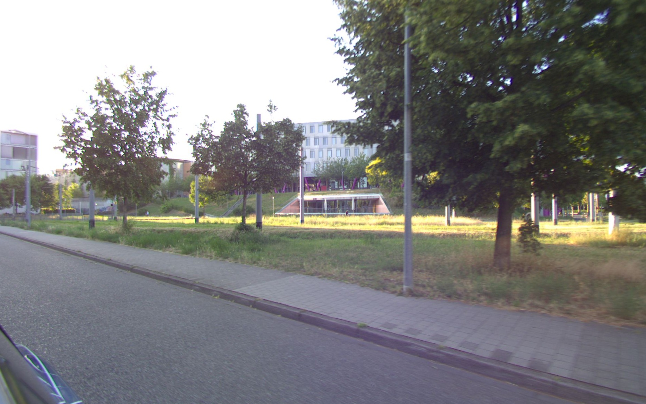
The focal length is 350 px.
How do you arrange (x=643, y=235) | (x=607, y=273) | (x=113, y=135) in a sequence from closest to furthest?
1. (x=607, y=273)
2. (x=643, y=235)
3. (x=113, y=135)

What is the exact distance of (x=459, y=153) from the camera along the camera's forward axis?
6.05 metres

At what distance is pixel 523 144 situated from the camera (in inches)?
206

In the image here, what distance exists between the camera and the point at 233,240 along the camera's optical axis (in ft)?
45.8

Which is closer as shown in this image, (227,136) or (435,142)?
(435,142)

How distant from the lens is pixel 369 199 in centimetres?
7563

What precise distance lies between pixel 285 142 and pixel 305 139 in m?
0.96

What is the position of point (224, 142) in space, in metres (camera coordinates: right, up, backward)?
(-4.08, 2.42, -14.29)

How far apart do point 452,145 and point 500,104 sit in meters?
1.46

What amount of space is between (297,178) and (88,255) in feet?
27.3

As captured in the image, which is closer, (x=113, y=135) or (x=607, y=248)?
(x=607, y=248)

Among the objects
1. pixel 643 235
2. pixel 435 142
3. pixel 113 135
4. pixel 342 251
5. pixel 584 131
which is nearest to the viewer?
pixel 584 131

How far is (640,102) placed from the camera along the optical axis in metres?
4.58

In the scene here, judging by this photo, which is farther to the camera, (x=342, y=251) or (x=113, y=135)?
(x=113, y=135)

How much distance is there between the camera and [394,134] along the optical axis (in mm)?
6705

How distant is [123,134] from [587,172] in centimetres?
1806

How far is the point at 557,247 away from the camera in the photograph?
40.1 feet

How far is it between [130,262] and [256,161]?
7527 millimetres

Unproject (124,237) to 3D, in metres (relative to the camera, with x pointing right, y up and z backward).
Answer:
(-9.56, -1.68, -16.62)

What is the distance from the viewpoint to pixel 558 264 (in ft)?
22.0

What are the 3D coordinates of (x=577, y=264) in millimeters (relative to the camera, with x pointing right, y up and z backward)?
(5630, -1342, -7696)

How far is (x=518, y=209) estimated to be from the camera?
258 inches

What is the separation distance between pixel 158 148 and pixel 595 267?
65.0 ft
